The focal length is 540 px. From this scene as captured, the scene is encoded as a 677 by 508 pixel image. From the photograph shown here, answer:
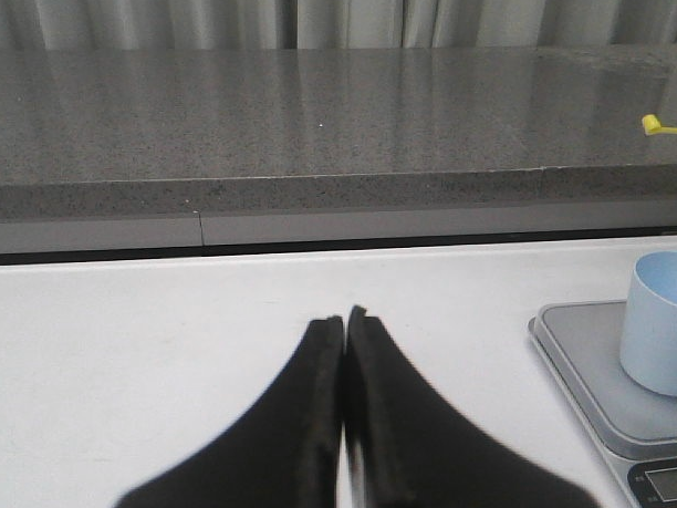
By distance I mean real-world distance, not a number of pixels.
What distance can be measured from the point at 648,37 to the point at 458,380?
42.32 inches

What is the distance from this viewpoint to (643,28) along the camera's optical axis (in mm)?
1152

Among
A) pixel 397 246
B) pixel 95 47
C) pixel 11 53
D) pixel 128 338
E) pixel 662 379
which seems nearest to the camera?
pixel 662 379

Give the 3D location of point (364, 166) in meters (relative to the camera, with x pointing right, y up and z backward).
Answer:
(0.028, 0.095, -0.586)

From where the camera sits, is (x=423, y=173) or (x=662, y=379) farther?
(x=423, y=173)

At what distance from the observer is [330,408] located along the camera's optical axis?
8.7 cm

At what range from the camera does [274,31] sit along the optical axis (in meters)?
1.07

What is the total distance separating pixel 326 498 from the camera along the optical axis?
0.235ft

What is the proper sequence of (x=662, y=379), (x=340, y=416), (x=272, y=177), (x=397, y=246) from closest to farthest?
1. (x=340, y=416)
2. (x=662, y=379)
3. (x=272, y=177)
4. (x=397, y=246)

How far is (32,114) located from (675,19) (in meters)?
1.23

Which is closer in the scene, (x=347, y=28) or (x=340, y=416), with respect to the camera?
(x=340, y=416)

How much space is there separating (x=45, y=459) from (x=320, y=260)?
310mm

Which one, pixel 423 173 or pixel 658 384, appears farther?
pixel 423 173

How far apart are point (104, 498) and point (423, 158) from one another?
17.05 inches

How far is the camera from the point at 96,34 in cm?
109.5

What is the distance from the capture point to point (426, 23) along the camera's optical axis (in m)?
1.09

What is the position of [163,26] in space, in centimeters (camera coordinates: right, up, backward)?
(-35.6, 46.3, -109.3)

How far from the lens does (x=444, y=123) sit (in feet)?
2.32

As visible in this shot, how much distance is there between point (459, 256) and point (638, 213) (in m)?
0.22

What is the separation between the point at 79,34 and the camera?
1.08 meters

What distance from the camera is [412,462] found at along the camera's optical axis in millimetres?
68

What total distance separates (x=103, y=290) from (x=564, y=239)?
1.697ft

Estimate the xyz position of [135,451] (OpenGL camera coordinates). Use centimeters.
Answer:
(-14.4, -13.9, -39.6)
